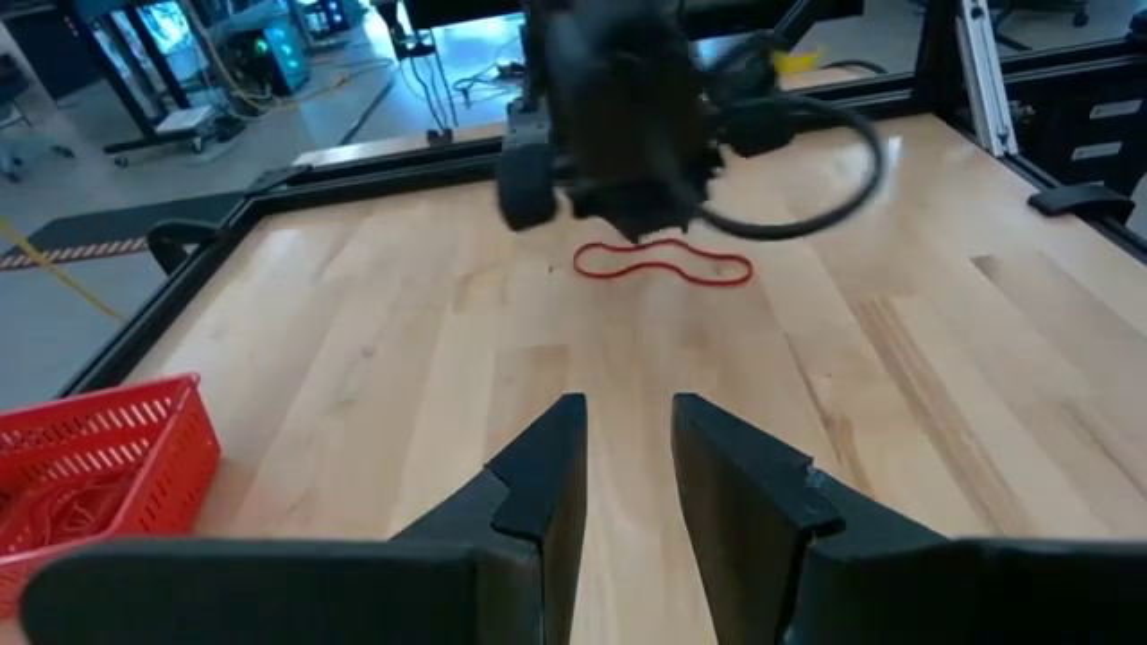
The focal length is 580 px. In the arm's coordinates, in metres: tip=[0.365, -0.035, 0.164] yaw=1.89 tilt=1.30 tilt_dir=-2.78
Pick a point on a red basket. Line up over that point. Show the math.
Red basket: pixel (110, 454)
Spot straight below the gripper: below the picture
Gap right in the picture ~ -0.323 m
Gap up in the picture ~ 0.165 m
Picture right, in the arm's axes = (cos(yaw), sin(yaw)) = (cos(1.89), sin(1.89)) = (-0.314, 0.949)
Picture up, in the arm's axes = (-sin(yaw), cos(yaw)) = (-0.949, -0.314)
Move = gap right * picture right + gap up * picture up = -0.323 * (-0.314, 0.949) + 0.165 * (-0.949, -0.314) = (-0.055, -0.358) m
Goal = tip + move = (0.365, -0.035) + (-0.055, -0.358) = (0.310, -0.393) m
Length of the move = sqrt((-0.055)**2 + (-0.358)**2) = 0.362 m
Lined up before moving (within 0.02 m)? 0.362 >= 0.02, so no
